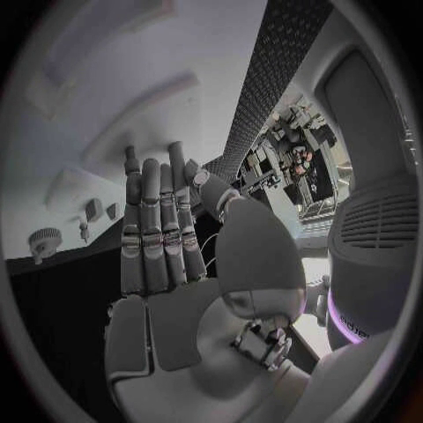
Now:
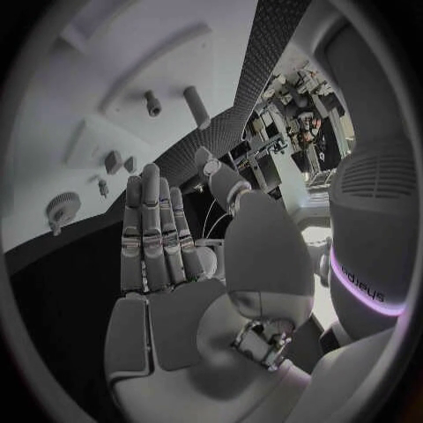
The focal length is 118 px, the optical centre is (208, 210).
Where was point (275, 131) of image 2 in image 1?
[269, 167]
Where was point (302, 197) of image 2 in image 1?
[295, 229]
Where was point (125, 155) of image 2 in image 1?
[107, 202]
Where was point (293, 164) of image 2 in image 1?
[285, 197]
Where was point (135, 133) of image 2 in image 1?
[116, 180]
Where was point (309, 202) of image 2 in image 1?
[302, 233]
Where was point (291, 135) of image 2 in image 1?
[283, 169]
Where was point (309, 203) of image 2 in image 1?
[302, 234]
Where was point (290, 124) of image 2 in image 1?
[283, 159]
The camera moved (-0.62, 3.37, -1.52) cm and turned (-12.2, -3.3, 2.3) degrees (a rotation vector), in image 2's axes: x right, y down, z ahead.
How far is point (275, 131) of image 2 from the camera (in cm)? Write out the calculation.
Match in image 1: (269, 167)
Lens distortion: too large to triangulate
Depth ≈ 111.1 cm
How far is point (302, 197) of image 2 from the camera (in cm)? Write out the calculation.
Match in image 1: (295, 229)
Lens distortion: too large to triangulate
Depth ≈ 286.7 cm
